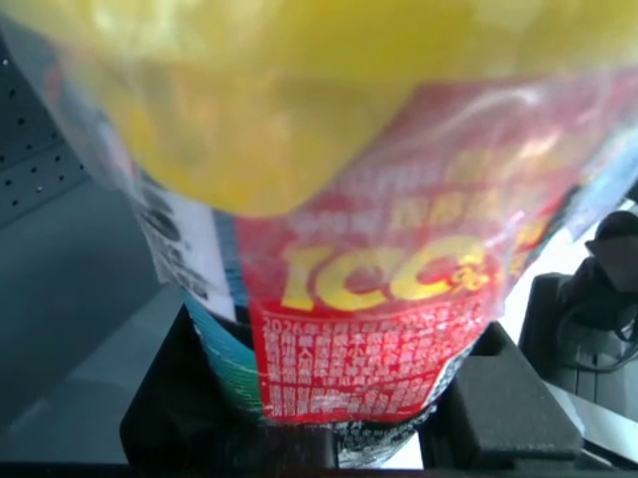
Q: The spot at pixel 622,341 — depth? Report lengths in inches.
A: About 21.7 in from the camera.
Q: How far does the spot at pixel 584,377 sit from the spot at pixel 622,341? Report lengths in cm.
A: That's roughly 9.4 cm.
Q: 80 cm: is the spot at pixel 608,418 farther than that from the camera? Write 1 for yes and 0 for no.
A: 0
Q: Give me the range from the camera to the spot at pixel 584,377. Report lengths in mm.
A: Its depth is about 501 mm.
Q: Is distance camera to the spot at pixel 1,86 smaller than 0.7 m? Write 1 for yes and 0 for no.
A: 1
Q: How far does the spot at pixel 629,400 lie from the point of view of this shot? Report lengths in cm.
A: Around 49.5 cm.
